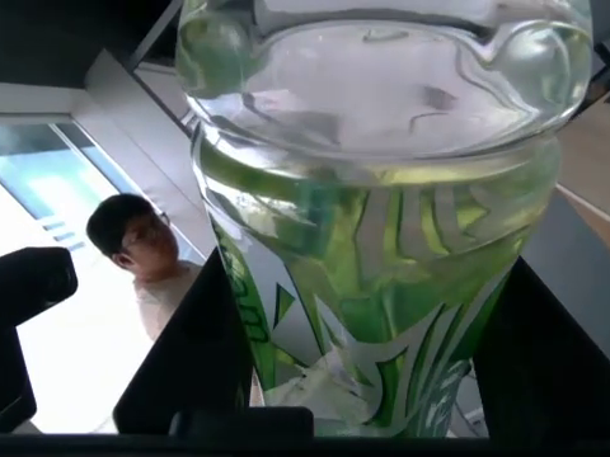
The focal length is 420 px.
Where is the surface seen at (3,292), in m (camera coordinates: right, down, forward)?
(-0.131, 0.028, 0.187)

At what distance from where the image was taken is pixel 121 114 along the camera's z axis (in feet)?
6.812

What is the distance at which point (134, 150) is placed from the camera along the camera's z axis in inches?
82.57

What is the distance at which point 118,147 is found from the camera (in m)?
2.129

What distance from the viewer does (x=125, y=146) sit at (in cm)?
211.3

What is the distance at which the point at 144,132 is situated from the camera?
6.724ft

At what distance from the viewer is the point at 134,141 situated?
2.084 m

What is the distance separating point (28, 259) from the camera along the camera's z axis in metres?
0.198

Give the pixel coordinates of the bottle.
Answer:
[381,254]

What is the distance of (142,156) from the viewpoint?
208.9 centimetres
